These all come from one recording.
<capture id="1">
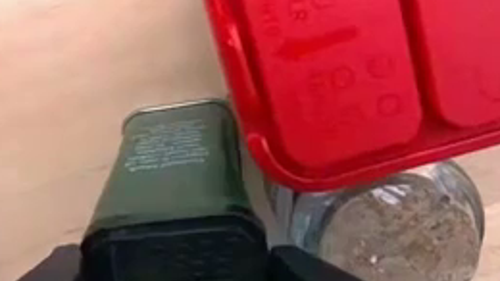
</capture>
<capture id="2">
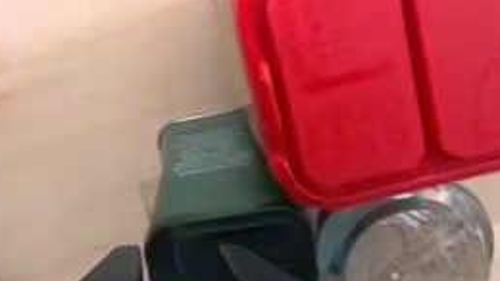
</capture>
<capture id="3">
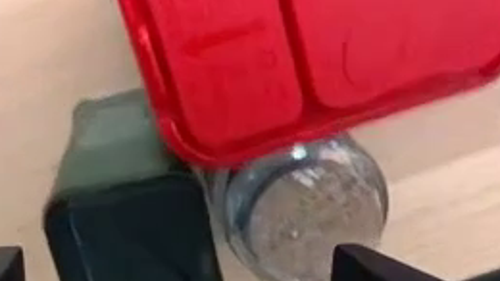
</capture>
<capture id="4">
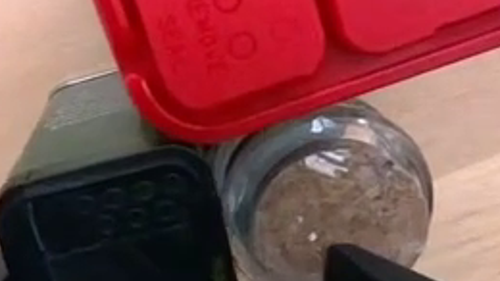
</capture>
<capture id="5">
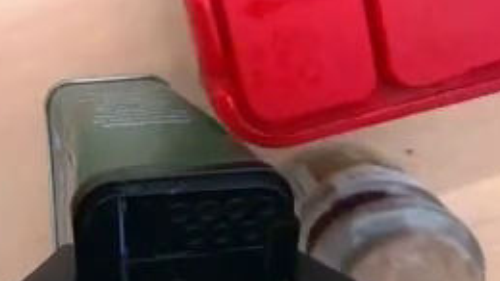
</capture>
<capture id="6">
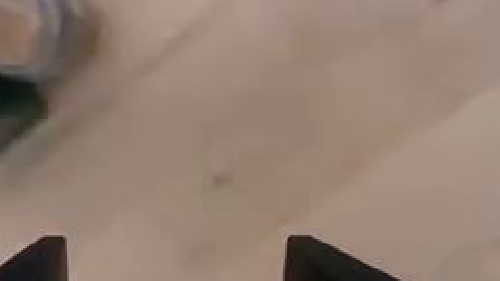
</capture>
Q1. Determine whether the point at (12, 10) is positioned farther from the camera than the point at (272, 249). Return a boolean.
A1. false

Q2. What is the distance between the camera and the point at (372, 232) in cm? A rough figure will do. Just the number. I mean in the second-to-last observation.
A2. 14

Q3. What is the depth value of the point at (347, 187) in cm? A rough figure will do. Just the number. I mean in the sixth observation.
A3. 27

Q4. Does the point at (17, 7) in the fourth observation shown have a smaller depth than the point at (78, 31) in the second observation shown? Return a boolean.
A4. true

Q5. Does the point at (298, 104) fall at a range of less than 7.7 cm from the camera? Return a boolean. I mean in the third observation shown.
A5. false

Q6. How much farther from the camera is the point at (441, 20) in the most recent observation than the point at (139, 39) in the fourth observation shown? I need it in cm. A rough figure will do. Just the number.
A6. 18

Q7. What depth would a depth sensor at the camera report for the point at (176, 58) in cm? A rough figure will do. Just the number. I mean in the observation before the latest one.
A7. 18

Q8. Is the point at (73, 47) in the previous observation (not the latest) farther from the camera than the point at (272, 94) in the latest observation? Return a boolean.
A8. false

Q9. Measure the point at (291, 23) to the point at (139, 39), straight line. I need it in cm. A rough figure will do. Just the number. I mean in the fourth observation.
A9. 2

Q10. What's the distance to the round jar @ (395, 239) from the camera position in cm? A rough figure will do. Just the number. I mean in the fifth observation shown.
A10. 14

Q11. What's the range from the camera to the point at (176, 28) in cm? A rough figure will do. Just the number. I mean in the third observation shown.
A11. 11

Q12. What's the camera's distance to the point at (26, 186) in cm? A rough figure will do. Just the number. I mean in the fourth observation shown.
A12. 8

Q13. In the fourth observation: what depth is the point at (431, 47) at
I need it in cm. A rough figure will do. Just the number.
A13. 9

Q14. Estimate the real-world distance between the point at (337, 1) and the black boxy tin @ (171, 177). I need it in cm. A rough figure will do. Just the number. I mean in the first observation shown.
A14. 4

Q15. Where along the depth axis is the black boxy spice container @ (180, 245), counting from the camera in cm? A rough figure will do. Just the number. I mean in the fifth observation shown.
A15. 8

